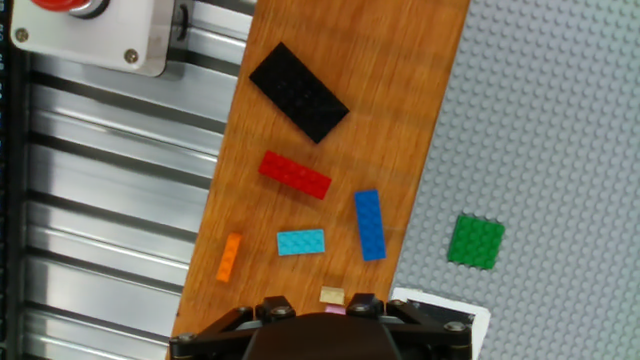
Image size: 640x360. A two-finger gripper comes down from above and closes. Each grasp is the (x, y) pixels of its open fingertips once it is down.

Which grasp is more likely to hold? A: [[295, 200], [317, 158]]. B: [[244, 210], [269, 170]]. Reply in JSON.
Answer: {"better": "A", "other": "finger_hits_object"}

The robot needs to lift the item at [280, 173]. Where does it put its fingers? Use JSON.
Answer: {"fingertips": [[284, 199], [306, 148]]}

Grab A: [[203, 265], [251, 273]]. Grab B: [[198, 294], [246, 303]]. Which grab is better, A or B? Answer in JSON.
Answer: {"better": "A", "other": "misses"}

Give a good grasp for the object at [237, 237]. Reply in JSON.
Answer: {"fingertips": [[209, 248], [252, 261]]}

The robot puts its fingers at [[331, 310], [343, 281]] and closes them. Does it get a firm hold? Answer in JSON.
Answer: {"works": true}

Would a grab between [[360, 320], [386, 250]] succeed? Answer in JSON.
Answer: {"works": false, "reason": "misses"}

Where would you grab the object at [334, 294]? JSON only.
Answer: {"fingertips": [[330, 314], [334, 272]]}

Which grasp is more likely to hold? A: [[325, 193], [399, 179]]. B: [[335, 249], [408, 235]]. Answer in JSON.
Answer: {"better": "B", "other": "blocked"}

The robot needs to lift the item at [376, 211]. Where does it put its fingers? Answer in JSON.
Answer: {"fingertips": [[342, 227], [397, 220]]}

